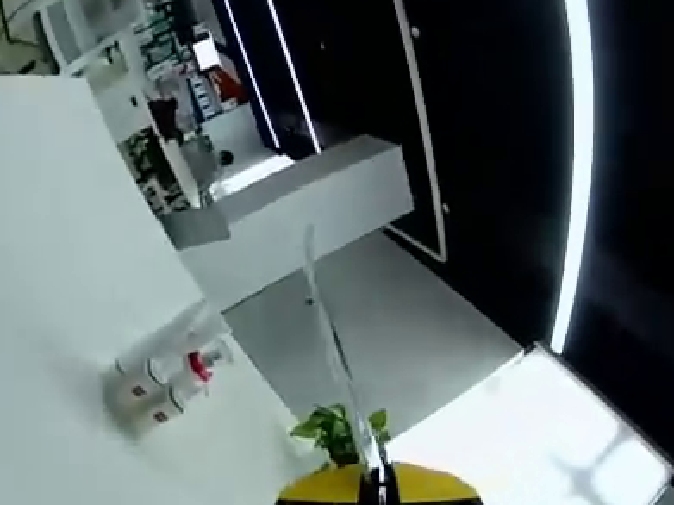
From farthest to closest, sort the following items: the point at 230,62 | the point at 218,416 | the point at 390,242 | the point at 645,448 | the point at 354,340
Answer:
the point at 230,62 > the point at 390,242 > the point at 354,340 > the point at 645,448 > the point at 218,416

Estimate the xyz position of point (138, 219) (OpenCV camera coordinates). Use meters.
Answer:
(-0.544, -0.103, 0.892)

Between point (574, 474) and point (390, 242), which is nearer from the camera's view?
point (574, 474)

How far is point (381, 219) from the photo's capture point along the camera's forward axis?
3.469 m

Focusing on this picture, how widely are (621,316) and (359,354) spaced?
2.216m

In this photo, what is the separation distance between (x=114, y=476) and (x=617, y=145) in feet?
7.209

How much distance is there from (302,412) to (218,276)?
1.338 meters

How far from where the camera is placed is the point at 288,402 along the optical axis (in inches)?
114.63

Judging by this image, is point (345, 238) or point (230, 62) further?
point (230, 62)

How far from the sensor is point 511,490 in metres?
1.887

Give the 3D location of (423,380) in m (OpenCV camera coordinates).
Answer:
(0.709, 1.056, 2.832)

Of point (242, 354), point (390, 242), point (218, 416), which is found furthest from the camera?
point (390, 242)

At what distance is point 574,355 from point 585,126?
191.3cm

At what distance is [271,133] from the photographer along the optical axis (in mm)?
5459

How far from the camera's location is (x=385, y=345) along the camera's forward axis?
3208mm

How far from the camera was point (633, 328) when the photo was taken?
5.762 feet

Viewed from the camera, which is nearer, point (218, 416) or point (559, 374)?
point (218, 416)

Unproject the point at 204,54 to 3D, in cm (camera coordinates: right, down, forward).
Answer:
(-187.0, -275.2, 424.3)

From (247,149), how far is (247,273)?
287.7cm

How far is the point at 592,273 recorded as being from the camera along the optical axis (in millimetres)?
1955

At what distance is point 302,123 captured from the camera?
5.117 meters

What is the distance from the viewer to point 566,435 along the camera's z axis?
204.5 centimetres

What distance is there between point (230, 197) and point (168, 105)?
3.992ft
